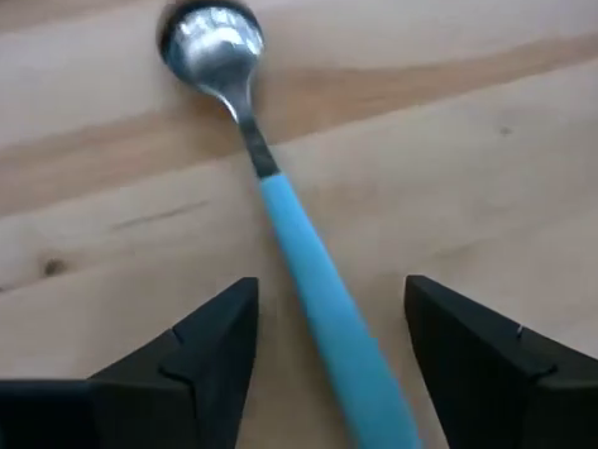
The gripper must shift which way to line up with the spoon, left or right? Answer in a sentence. With the gripper as reference, the spoon sits to the left.
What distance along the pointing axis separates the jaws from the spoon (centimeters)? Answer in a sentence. The spoon lies ahead of the gripper tips, along the gripper axis, by 2 cm.
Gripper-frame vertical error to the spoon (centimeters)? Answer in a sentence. In the wrist camera image, the vertical offset of the spoon from the gripper's pointing line is 7 cm up.
